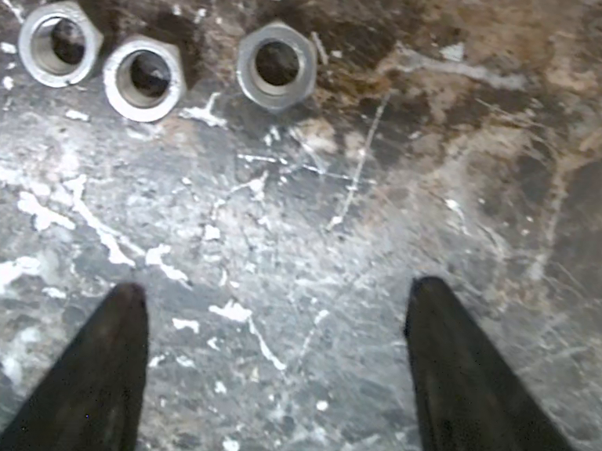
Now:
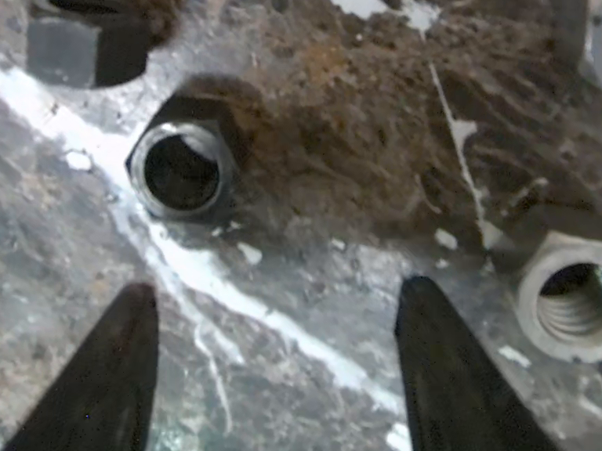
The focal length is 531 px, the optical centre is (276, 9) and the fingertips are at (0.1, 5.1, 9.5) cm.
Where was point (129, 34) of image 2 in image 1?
out of view
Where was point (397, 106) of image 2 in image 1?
out of view
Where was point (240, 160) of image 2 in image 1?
out of view
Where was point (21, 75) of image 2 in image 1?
out of view
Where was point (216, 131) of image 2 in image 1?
out of view
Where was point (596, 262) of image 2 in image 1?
[57, 16]
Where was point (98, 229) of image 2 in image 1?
out of view
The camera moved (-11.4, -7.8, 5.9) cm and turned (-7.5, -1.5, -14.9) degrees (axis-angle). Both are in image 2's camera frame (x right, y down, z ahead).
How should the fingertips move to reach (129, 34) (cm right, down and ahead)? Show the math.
Match in image 1: out of view, so can't triangulate
Estimated depth ≈ 9.5 cm
Right of the camera = (x - centre x) * depth / focal length = (129 - 276) * 9.5 / 531 = -2.6 cm
Down from the camera = (y - centre y) * depth / focal length = (34 - 9) * 9.5 / 531 = 0.4 cm
From the fingertips = (right, down, depth) - fingertips = (-2.6, 0.4, 9.5) - (0.1, 5.1, 9.5) = (-2.7, -4.7, 0.0) cm
If I closed now, would that point be between the fingertips? no
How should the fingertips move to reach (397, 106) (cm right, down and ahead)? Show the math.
Match in image 1: out of view, so can't triangulate
Estimated depth ≈ 10.7 cm
Right of the camera ≈ 2.4 cm
Down from the camera ≈ 1.8 cm
From the fingertips = (right, down, depth) - fingertips = (2.4, 1.8, 10.7) - (0.1, 5.1, 9.5) = (2.3, -3.3, 1.2) cm
If I closed now, would that point be between the fingertips? no
